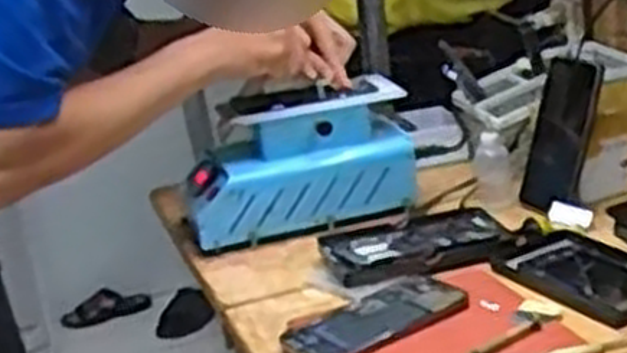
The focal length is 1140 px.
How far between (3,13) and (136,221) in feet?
4.96

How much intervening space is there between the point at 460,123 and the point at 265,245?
11.88 inches

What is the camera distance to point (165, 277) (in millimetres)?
2663

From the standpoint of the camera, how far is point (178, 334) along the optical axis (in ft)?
8.06

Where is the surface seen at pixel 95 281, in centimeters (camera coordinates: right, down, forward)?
(-46.4, 22.4, 249.7)

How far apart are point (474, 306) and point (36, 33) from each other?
431mm

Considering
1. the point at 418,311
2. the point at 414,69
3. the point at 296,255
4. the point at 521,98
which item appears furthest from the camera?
the point at 414,69

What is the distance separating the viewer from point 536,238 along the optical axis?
1079mm

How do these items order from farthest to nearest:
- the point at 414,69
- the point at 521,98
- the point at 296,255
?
the point at 414,69 → the point at 521,98 → the point at 296,255

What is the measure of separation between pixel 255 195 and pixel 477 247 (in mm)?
232

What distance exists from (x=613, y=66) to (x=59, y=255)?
1386 millimetres

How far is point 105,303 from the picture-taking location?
2.55 m

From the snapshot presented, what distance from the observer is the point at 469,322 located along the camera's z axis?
36.97 inches

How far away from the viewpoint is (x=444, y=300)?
0.98 meters

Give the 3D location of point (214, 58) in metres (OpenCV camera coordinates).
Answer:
(-0.092, -0.111, 1.070)

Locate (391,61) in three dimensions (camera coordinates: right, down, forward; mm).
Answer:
(96, -142, 1398)

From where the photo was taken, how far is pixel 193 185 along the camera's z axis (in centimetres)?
123.6

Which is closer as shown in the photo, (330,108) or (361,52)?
(330,108)

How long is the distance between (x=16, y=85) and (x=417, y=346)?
0.39 metres

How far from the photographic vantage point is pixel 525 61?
4.224ft

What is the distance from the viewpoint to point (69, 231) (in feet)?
7.50

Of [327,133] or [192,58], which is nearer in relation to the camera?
[192,58]
